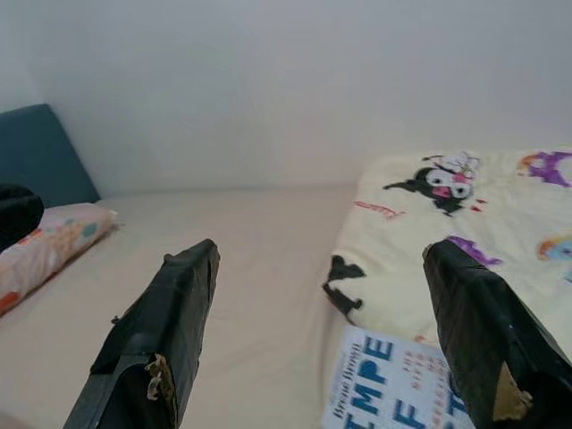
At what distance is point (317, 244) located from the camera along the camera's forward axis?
0.88m

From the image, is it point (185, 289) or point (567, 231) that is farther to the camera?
point (567, 231)

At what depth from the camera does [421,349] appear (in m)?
0.48

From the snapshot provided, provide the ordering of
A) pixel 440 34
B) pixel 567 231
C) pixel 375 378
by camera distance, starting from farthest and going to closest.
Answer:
pixel 440 34
pixel 567 231
pixel 375 378

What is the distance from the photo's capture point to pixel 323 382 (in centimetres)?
55.2

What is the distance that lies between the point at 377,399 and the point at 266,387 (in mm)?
182

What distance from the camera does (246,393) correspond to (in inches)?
22.50

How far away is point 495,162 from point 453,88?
0.21 m

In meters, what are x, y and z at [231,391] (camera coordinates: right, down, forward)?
(-0.086, 0.290, 0.582)

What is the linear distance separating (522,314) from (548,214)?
801 millimetres

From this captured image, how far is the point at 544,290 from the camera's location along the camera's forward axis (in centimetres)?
48.3

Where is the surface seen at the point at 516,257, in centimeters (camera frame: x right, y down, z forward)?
(40.3, 8.3, 63.0)

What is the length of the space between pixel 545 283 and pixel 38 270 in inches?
45.98

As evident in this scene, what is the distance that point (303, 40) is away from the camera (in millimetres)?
964

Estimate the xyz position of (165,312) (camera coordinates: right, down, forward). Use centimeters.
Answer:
(-2.3, 2.0, 7.1)

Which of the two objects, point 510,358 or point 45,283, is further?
point 45,283

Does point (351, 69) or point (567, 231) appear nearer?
point (567, 231)

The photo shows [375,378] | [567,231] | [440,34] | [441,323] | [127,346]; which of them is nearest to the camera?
[127,346]

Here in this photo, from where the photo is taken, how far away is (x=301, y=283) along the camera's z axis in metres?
0.77

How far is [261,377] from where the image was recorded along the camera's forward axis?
23.19 inches

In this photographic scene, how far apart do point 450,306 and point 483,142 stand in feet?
3.23

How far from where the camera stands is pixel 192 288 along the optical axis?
0.08 m
